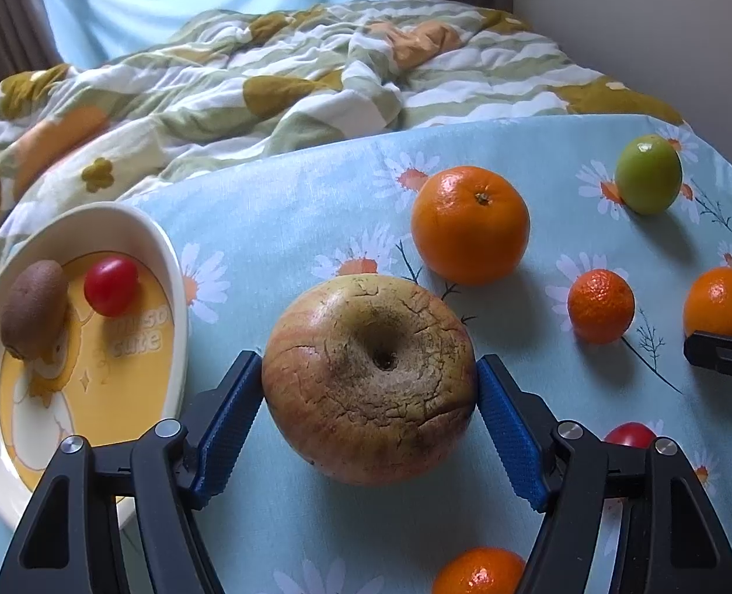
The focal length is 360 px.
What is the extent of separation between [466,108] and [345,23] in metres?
0.454

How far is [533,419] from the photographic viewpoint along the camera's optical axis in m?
0.081

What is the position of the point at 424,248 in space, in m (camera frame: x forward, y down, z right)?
(0.159, -0.022, 0.026)

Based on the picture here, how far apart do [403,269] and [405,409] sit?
0.331 feet

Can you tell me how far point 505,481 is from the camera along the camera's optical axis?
131 mm

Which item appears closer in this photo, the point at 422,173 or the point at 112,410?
the point at 112,410

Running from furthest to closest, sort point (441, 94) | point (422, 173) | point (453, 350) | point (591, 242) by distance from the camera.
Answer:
point (441, 94), point (422, 173), point (591, 242), point (453, 350)

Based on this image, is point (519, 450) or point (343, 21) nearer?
point (519, 450)

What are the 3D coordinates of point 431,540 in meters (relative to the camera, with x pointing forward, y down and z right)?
(0.122, 0.101, 0.026)

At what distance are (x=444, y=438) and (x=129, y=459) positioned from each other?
0.083 m

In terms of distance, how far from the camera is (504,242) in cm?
14.6

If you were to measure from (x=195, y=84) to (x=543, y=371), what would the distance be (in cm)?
75.7

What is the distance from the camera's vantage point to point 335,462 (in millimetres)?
92

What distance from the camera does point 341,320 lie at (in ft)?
0.339

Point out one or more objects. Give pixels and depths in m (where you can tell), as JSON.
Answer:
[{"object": "kiwi", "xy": [35, 302]}, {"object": "rumpled striped quilt", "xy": [280, 66], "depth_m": 0.652}, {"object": "cherry tomato", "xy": [111, 284], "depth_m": 0.154}, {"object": "oval plate", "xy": [163, 270], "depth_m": 0.157}, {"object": "big wrinkled apple", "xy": [370, 378], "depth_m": 0.097}]

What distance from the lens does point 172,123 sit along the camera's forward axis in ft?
1.660

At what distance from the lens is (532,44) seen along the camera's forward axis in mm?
632

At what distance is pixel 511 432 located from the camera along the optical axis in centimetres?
8.4
